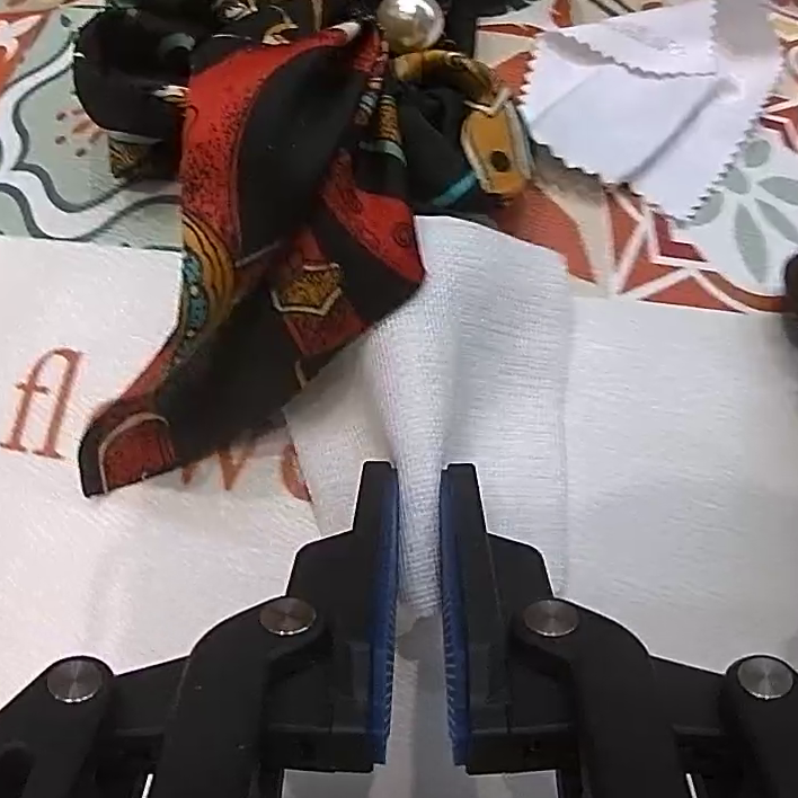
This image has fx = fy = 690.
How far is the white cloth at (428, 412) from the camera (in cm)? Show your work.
True size ≈ 7.6 cm
Edge pixels: (423, 613), (433, 218)
Apparent size = √((433 - 423)² + (613 - 218)²) = 395 px
Depth = focal length × true size / apparent size = 690 × 7.6 / 395 = 13.3 cm
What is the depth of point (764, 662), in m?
0.067
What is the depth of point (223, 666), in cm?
6.8
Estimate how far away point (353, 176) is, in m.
0.124
